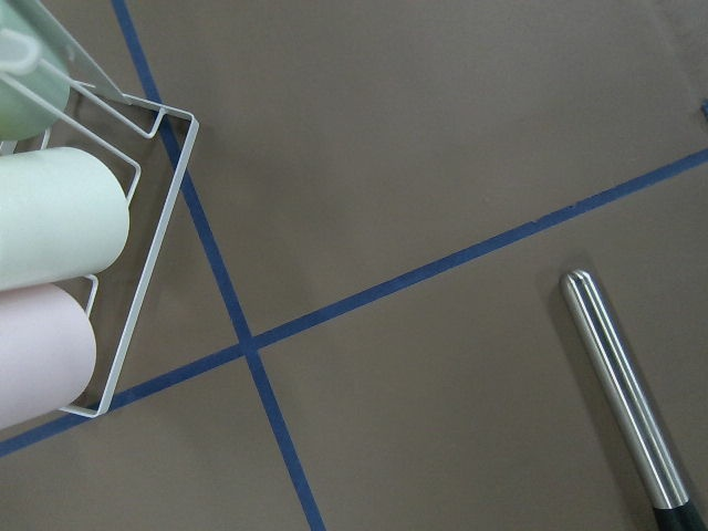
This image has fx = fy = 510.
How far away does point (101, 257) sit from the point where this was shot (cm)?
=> 28.8 centimeters
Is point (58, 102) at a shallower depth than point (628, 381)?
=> yes
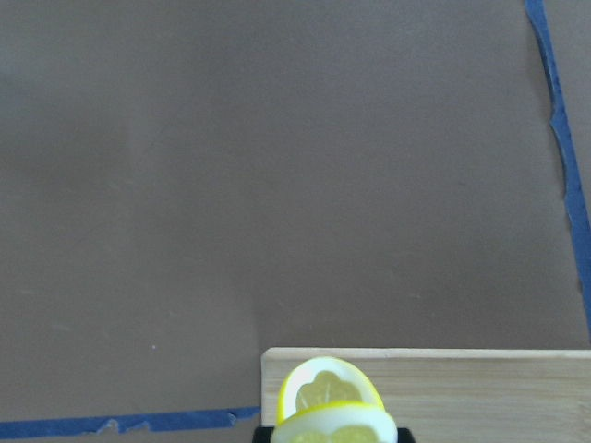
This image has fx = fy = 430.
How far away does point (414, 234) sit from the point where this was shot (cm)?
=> 23.7 centimeters
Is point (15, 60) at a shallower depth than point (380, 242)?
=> no
